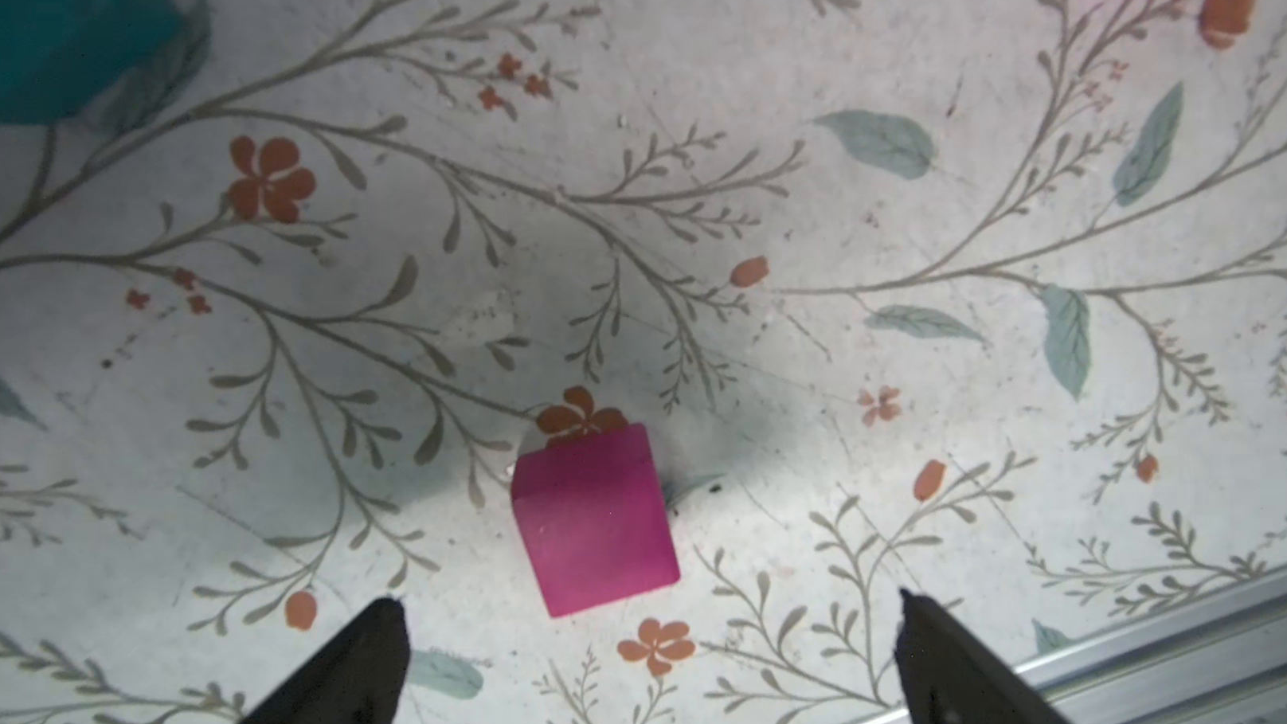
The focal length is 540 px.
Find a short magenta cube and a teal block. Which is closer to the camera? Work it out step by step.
Short magenta cube: at (587, 501), depth ~ 10.5 cm
Teal block: at (24, 3), depth ~ 7.3 cm
Depths: 7.3 < 10.5
Closer to the camera: teal block
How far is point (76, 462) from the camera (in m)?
0.106
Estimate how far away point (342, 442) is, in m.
0.111
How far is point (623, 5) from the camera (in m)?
0.093
